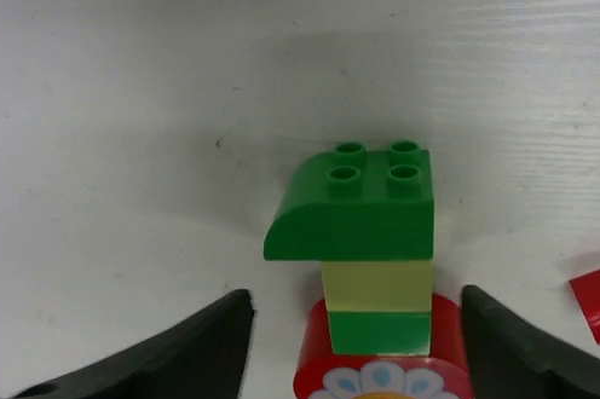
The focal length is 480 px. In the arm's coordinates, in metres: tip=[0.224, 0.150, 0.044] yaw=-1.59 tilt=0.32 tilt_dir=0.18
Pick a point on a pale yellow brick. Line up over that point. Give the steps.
Pale yellow brick: at (375, 283)
Spot straight below the gripper: (355, 297)
Offset right in the picture ≈ 0.007 m
Offset up in the picture ≈ 0.011 m
Picture right, in the arm's axes = (cos(yaw), sin(yaw)) = (cos(-1.59), sin(-1.59)) = (-0.019, -1.000)
Picture up, in the arm's axes = (-sin(yaw), cos(yaw)) = (1.000, -0.019)
Move = offset right × picture right + offset up × picture up = 0.007 × (-0.019, -1.000) + 0.011 × (1.000, -0.019) = (0.011, -0.007) m
Goal = tip + move = (0.224, 0.150) + (0.011, -0.007) = (0.235, 0.143) m
Distance to move = √(0.011² + (-0.007)²) = 0.013 m
Lined up before moving (within 0.02 m)? 0.013 < 0.02, so yes
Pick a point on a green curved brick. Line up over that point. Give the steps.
Green curved brick: at (359, 203)
Spot straight below the gripper: (355, 297)
Offset right in the picture ≈ 0.004 m
Offset up in the picture ≈ 0.040 m
Picture right, in the arm's axes = (cos(yaw), sin(yaw)) = (cos(-1.59), sin(-1.59)) = (-0.019, -1.000)
Picture up, in the arm's axes = (-sin(yaw), cos(yaw)) = (1.000, -0.019)
Move = offset right × picture right + offset up × picture up = 0.004 × (-0.019, -1.000) + 0.040 × (1.000, -0.019) = (0.040, -0.005) m
Goal = tip + move = (0.224, 0.150) + (0.040, -0.005) = (0.264, 0.145) m
Distance to move = √(0.040² + (-0.005)²) = 0.040 m
Lined up before moving (within 0.02 m)? 0.040 ≥ 0.02, so no
